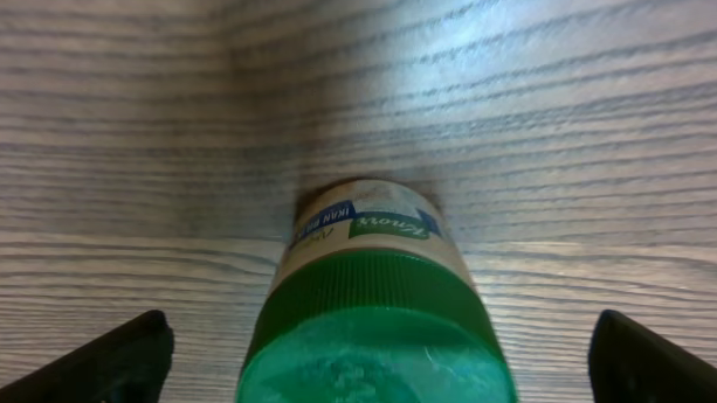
Give the depth of the spot at (185, 238) relative to the camera.
[A] 8 centimeters
[B] 12 centimeters
[C] 17 centimeters
[D] 6 centimeters
C
The spot at (469, 242): less than 21 centimeters from camera?
[A] No
[B] Yes
B
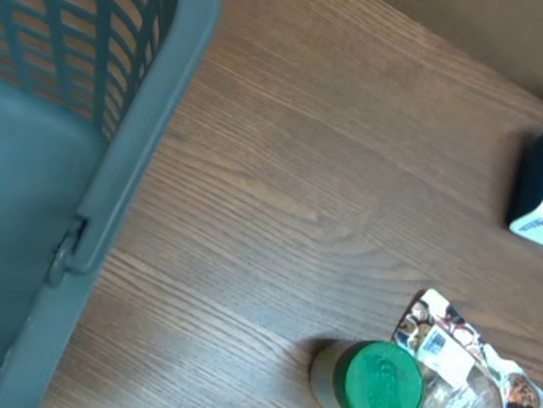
Give the depth of the spot at (240, 133) relative to the camera.
[A] 149 centimeters
[B] 87 centimeters
[C] 255 centimeters
[D] 51 centimeters
D
The spot at (254, 127): less than 20 centimeters from camera?
[A] No
[B] Yes
A
